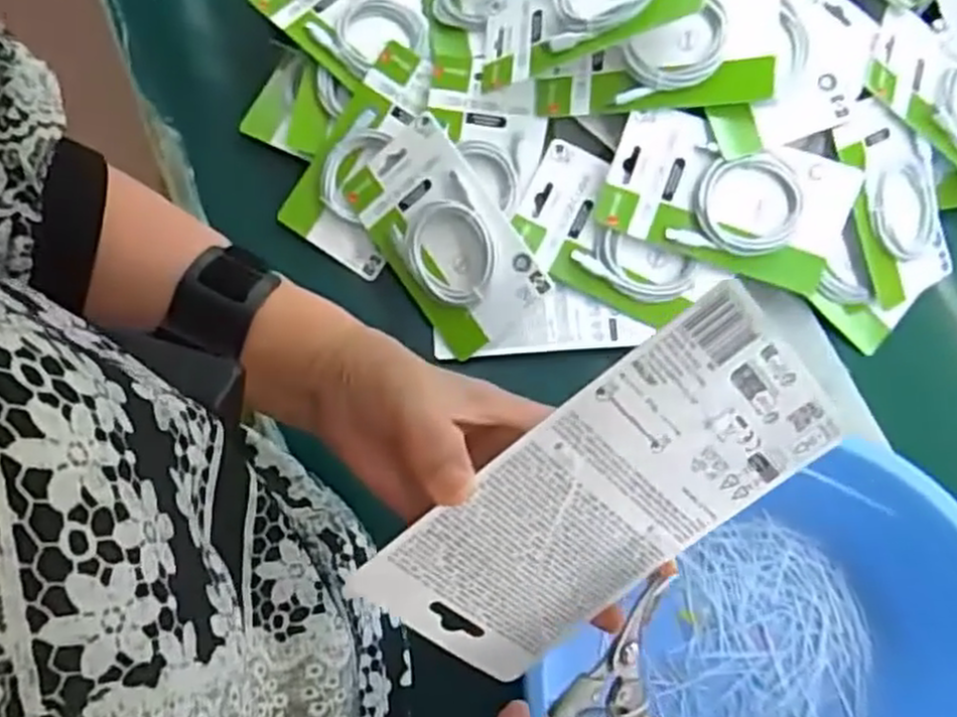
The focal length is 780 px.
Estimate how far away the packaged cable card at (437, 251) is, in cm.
62.7
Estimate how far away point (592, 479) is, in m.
0.299
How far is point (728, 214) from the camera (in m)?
0.604
